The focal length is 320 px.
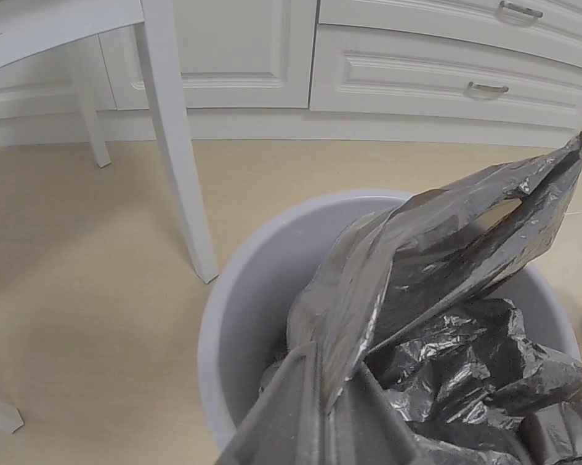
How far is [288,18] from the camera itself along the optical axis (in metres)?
0.472

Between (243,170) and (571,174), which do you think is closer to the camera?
(571,174)

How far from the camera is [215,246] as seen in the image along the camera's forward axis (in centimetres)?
49.7

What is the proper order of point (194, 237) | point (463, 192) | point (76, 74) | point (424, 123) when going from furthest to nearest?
point (424, 123) → point (76, 74) → point (194, 237) → point (463, 192)

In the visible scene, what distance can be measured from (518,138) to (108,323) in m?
0.980

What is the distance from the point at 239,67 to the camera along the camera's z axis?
1.779ft

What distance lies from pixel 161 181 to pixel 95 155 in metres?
0.156

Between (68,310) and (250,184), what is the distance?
36.8 centimetres

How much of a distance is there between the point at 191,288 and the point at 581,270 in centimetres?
69.0

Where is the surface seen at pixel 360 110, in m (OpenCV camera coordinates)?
(0.144, -0.255, 0.624)

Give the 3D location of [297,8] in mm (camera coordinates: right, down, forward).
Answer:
(5, -376, 459)

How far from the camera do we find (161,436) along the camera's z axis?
1.071 ft

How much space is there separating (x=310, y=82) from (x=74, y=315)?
0.562 meters

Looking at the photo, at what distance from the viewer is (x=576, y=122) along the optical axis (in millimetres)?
653

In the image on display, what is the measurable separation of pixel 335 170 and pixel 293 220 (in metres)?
0.440

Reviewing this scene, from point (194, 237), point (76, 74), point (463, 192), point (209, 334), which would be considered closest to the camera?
point (463, 192)

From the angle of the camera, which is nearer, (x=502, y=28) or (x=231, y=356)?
(x=231, y=356)

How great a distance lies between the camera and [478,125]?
66.8 centimetres

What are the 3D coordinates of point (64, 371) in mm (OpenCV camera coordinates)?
(-292, 187, 357)

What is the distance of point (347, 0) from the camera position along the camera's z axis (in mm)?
441

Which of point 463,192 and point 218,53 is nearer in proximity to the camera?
point 463,192

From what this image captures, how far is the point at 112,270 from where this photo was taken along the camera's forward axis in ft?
1.503

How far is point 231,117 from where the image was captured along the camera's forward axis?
2.080ft
